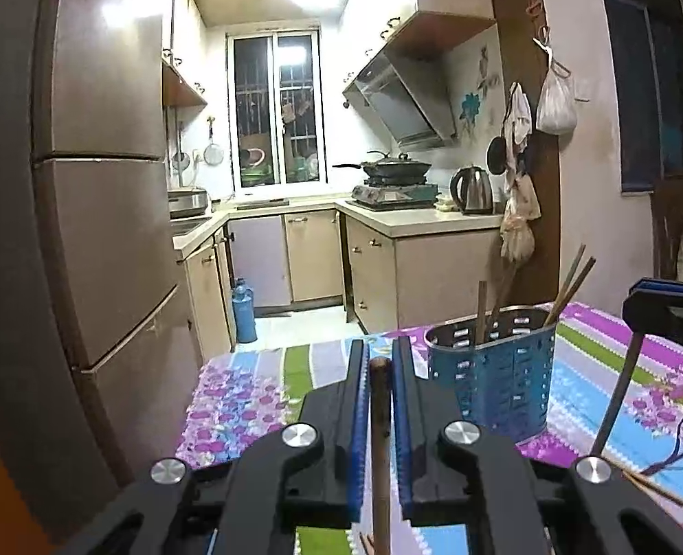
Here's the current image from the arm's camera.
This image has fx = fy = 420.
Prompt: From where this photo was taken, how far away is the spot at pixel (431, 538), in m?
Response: Depth: 0.310 m.

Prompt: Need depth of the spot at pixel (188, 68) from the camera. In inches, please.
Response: Roughly 89.5 in.

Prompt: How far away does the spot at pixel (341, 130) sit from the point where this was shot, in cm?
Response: Depth: 334.2 cm.

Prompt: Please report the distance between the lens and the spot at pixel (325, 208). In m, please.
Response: About 2.969 m.

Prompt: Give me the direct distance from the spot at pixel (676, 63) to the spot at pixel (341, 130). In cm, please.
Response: approx 256.0 cm

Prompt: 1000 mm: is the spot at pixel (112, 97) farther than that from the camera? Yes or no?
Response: No.

